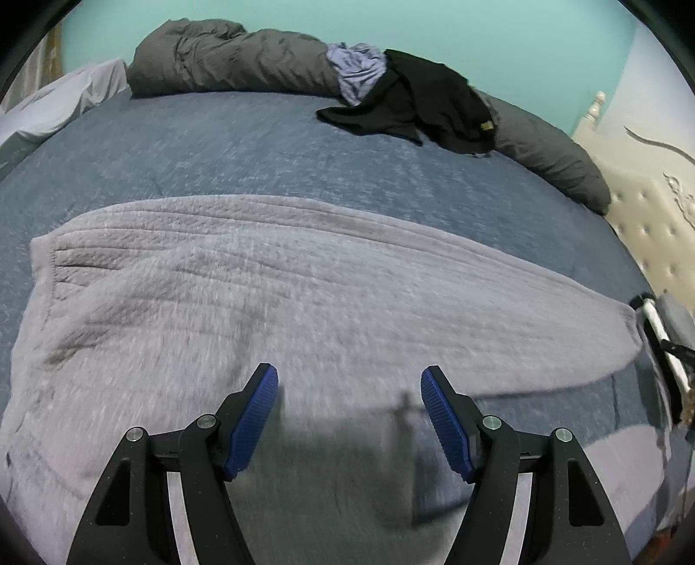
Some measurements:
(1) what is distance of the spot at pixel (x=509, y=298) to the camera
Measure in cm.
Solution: 24.0cm
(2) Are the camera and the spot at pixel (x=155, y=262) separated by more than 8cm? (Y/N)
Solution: Y
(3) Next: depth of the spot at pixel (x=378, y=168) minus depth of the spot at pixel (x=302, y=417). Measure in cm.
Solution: 22.4cm
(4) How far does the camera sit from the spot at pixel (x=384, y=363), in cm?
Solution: 16.6cm
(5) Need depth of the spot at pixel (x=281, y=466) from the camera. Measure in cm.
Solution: 12.5cm
